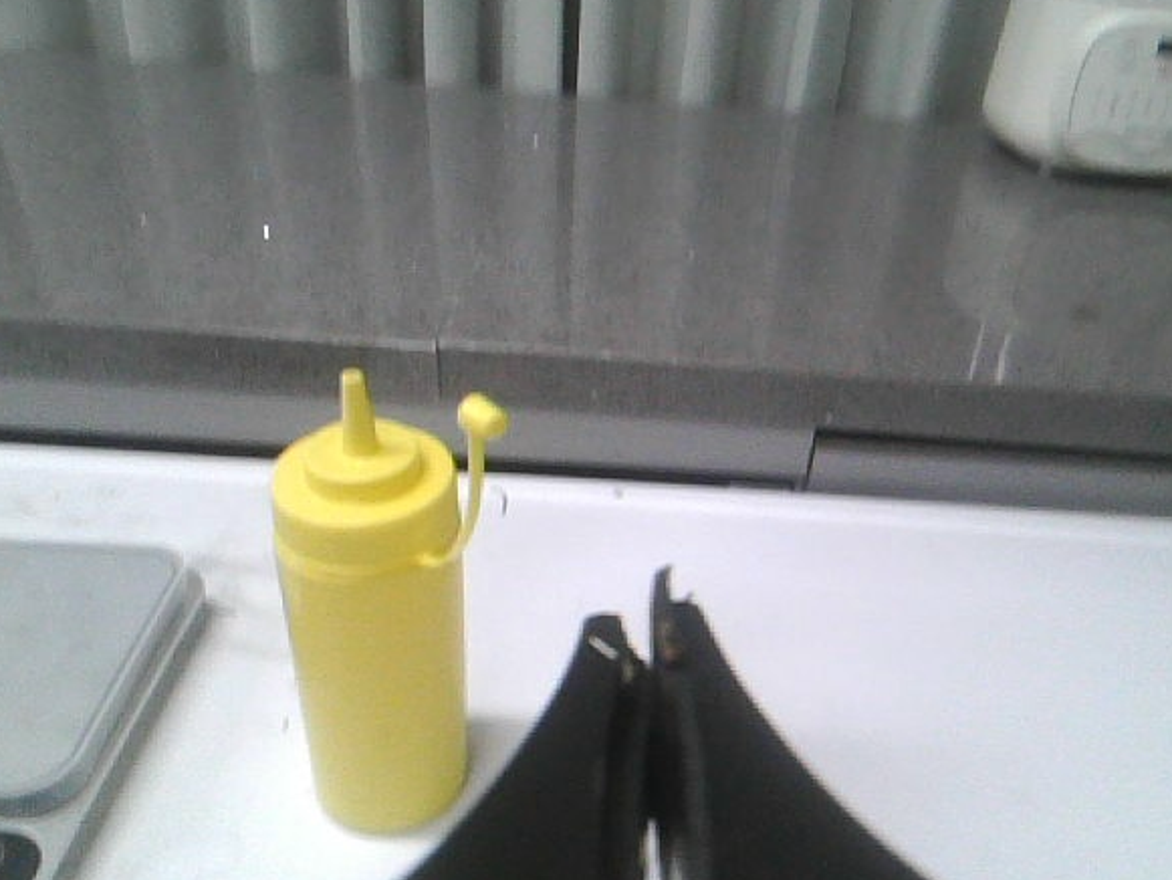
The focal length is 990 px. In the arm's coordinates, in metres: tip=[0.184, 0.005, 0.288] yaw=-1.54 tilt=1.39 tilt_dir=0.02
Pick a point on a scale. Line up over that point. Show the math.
Scale: pixel (69, 669)
Where the gripper would land: below the image
Offset right in the image ≈ -0.228 m
Offset up in the image ≈ 0.214 m
Image right, in the arm's axes = (cos(yaw), sin(yaw)) = (cos(-1.54), sin(-1.54)) = (0.031, -1.000)
Image up, in the arm's axes = (-sin(yaw), cos(yaw)) = (1.000, 0.031)
Move = offset right × image right + offset up × image up = -0.228 × (0.031, -1.000) + 0.214 × (1.000, 0.031) = (0.207, 0.235) m
Goal = tip + move = (0.184, 0.005) + (0.207, 0.235) = (0.391, 0.240) m
Distance to move = √(0.207² + 0.235²) = 0.313 m
Lined up before moving (within 0.02 m)? 0.313 ≥ 0.02, so no
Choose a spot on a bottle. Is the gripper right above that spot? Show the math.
Bottle: pixel (374, 630)
Where the gripper would land: below the image
Offset right in the image ≈ -0.085 m
Offset up in the image ≈ 0.166 m
Image right, in the arm's axes = (cos(yaw), sin(yaw)) = (cos(-1.54), sin(-1.54)) = (0.031, -1.000)
Image up, in the arm's axes = (-sin(yaw), cos(yaw)) = (1.000, 0.031)
Move = offset right × image right + offset up × image up = -0.085 × (0.031, -1.000) + 0.166 × (1.000, 0.031) = (0.163, 0.090) m
Goal = tip + move = (0.184, 0.005) + (0.163, 0.090) = (0.347, 0.095) m
Distance to move = √(0.163² + 0.090²) = 0.186 m
Lined up (within 0.02 m)? 0.186 ≥ 0.02, so no
